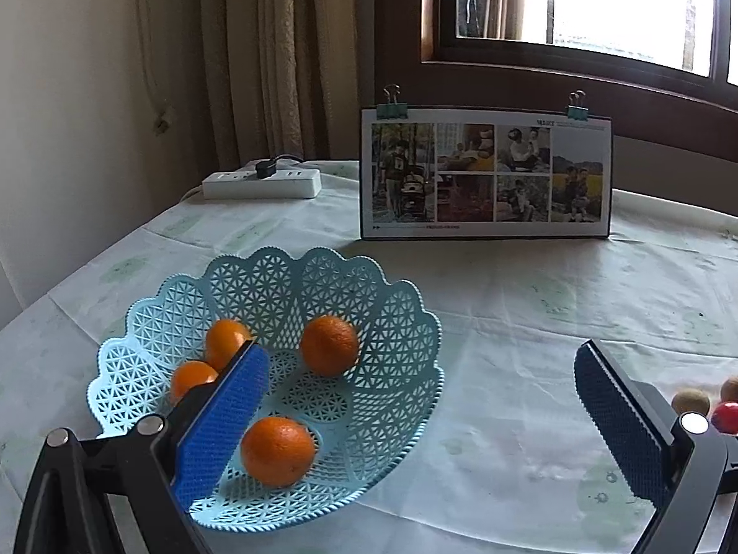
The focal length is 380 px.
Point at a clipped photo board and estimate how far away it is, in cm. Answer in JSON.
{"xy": [438, 171], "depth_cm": 40.5}
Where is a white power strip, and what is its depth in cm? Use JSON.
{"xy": [297, 182], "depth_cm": 51.1}
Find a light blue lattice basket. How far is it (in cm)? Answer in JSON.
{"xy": [366, 417], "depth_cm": 20.6}
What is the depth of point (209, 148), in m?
0.832
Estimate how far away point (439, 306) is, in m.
0.317
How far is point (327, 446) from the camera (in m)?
0.192
